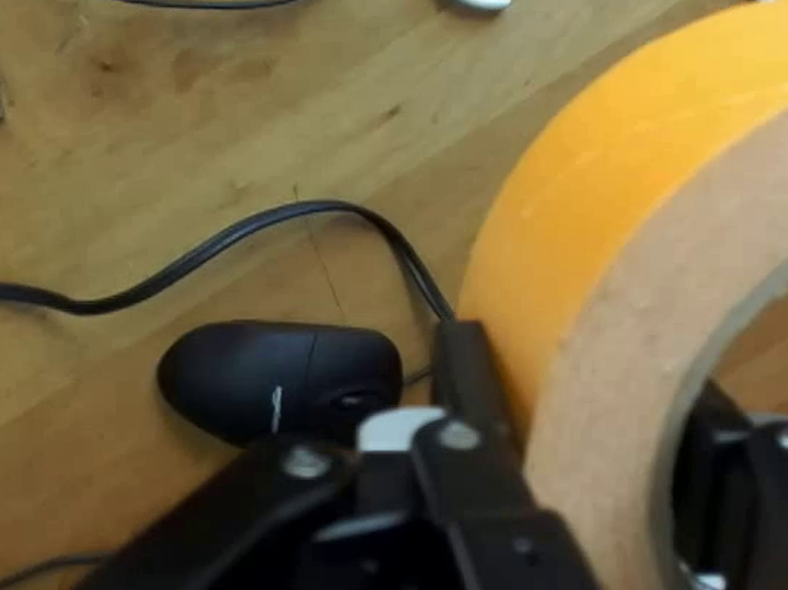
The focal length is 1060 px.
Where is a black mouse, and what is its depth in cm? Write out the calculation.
Location: (261, 376)
Edge pixels: (158, 383), (402, 383)
Size in pixels = 402 − 158 = 244 px
Real size ≈ 10.7 cm
Distance from the camera = focal length × real size / size in pixels = 1060 × 10.7 / 244 = 46.5 cm
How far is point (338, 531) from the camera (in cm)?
11.6
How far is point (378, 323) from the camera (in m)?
0.48
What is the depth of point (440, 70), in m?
0.44
